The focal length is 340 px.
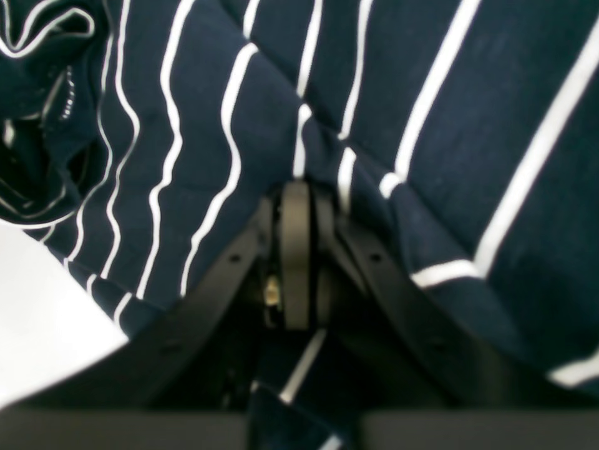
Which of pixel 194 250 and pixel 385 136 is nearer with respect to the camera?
pixel 385 136

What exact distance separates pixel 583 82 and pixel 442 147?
3.3cm

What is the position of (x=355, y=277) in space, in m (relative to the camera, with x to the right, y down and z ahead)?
(0.013, 0.012, 0.080)

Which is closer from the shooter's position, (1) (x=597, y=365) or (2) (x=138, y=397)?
(2) (x=138, y=397)

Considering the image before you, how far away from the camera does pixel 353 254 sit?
83 mm

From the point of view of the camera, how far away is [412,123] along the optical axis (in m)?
0.097

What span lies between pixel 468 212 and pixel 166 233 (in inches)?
4.74

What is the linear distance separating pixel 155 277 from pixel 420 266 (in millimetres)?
117

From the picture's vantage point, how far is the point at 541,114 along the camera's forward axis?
8.1 cm

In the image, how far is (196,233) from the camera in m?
0.144

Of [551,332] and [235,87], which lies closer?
[551,332]

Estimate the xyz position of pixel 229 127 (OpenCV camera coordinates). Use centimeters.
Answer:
(-2.6, -3.7, 13.1)

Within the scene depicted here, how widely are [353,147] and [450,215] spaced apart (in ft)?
0.118

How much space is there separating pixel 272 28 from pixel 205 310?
0.333ft

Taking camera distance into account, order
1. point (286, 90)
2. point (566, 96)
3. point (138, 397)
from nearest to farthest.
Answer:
point (138, 397) < point (566, 96) < point (286, 90)

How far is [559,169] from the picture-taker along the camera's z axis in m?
0.081

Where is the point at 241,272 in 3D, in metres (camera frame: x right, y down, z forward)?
(-0.013, 0.011, 0.079)

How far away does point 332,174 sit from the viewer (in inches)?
4.26

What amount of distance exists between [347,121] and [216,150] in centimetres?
5.5

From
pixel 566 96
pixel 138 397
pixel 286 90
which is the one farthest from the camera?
pixel 286 90

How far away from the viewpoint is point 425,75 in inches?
3.67

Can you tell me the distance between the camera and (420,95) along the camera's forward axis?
0.095 meters

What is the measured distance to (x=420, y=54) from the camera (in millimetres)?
93
